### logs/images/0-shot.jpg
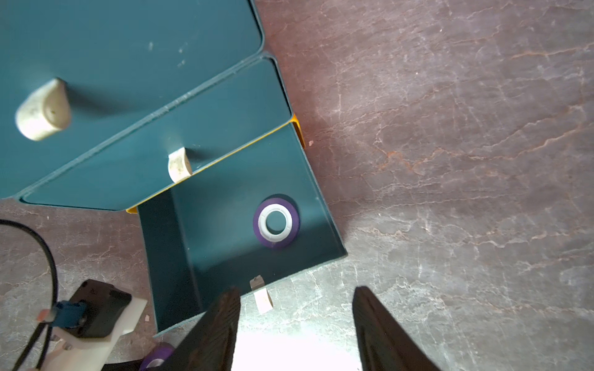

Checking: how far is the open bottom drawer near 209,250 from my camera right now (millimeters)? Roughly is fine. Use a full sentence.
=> As far as I can tell, the open bottom drawer near 209,250 is 256 mm from the camera.
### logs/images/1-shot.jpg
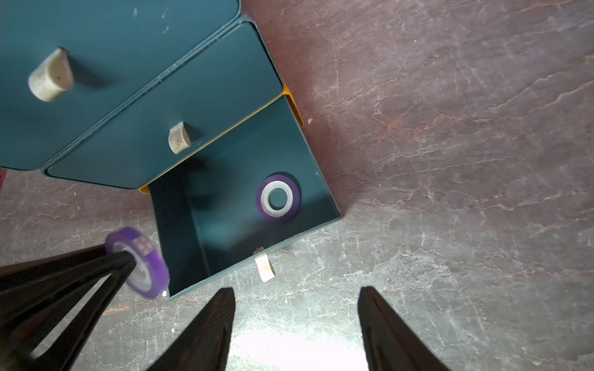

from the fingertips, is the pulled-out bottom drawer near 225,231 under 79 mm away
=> no
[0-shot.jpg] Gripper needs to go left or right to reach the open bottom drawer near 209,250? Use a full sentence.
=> To bring the tool in line with the open bottom drawer near 209,250, nudge it left.
